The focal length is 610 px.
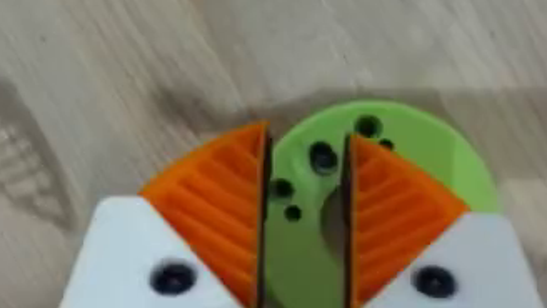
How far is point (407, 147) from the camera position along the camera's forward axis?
22.0cm

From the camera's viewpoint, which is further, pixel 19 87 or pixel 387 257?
pixel 19 87

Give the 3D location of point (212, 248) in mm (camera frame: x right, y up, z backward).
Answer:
(-15, -23, -152)

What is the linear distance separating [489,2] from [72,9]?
0.164m

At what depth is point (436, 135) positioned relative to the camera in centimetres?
21.9

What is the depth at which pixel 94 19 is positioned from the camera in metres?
0.244

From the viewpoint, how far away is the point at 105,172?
244 millimetres

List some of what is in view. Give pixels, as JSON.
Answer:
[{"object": "green disc", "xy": [417, 149]}]

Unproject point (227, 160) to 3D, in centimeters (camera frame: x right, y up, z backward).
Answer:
(-1.3, -0.2, -17.6)

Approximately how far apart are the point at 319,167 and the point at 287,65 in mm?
43

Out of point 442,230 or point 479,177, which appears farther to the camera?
point 479,177

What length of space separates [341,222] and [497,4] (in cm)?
10.3

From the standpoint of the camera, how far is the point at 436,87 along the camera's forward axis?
9.10 inches

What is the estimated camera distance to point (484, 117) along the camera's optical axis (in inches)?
9.03

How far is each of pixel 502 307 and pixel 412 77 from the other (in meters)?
0.121

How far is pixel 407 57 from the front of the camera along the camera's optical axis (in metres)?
0.232

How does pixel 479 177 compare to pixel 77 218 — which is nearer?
pixel 479 177

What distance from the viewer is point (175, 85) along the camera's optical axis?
241 millimetres
